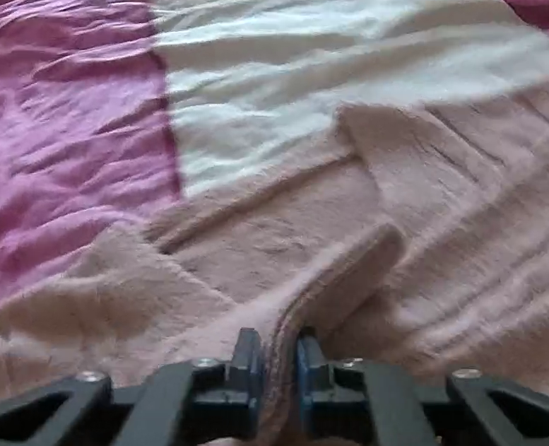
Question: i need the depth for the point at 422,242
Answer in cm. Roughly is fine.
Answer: 22 cm

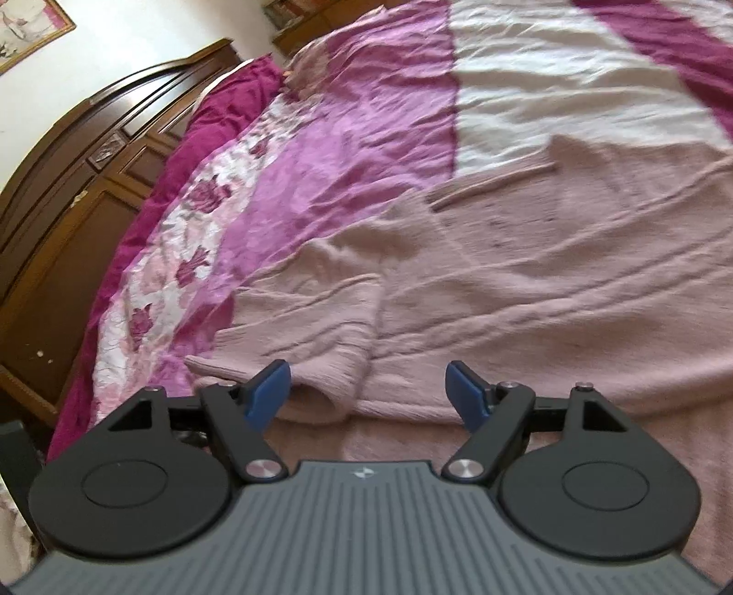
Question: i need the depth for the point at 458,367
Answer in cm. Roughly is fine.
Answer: 12 cm

